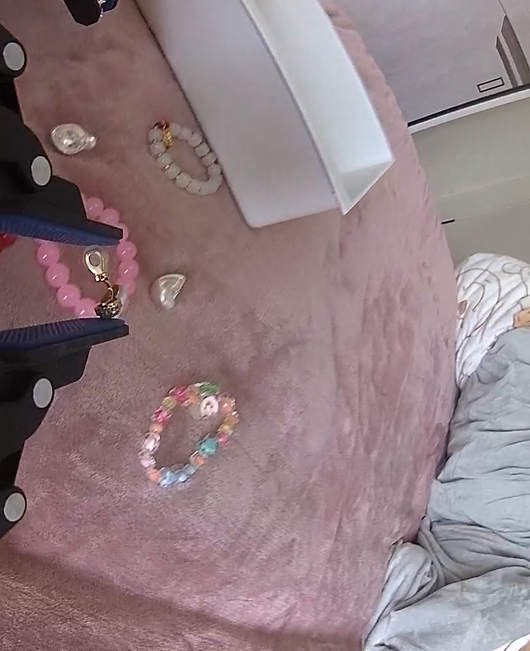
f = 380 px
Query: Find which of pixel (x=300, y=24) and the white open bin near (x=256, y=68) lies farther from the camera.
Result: pixel (x=300, y=24)
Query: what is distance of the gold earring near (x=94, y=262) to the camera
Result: ~19.7 cm
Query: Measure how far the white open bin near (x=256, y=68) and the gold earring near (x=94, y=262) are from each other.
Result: ~17.7 cm
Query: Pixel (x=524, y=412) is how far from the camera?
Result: ~70.2 cm
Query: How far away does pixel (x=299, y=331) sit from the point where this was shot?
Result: ~35.9 cm
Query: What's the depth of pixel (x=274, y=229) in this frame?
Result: ~34.6 cm
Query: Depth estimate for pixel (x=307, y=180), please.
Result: ~26.3 cm
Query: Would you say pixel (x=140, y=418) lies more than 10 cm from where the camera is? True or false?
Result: true
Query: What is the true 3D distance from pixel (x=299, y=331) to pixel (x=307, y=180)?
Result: ~14.7 cm
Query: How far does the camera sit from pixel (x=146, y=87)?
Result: ~23.6 cm
